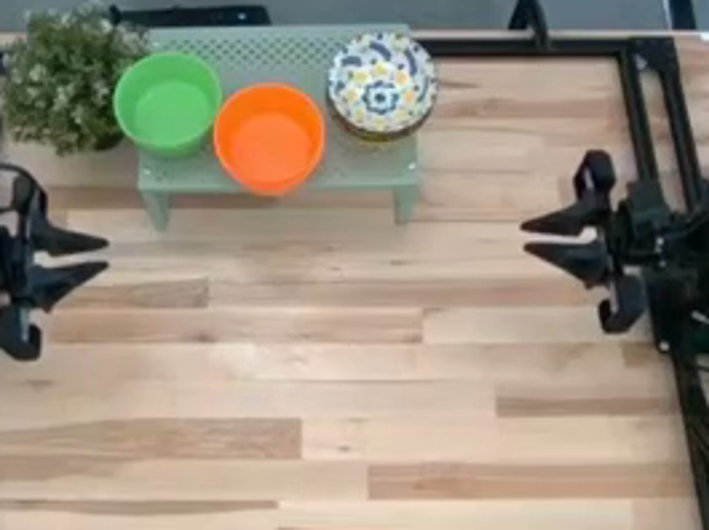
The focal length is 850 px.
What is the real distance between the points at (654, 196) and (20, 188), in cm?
62.4
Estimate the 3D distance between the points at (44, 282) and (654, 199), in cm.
58.9
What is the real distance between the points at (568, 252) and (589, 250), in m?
0.021
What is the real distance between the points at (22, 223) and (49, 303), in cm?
8.6
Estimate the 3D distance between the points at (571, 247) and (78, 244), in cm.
49.5
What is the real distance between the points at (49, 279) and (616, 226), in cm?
57.6
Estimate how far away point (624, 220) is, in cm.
85.3
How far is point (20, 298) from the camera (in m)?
0.821
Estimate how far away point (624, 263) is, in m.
0.859
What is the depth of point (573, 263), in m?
0.867
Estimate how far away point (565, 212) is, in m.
0.875
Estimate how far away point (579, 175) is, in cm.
93.6
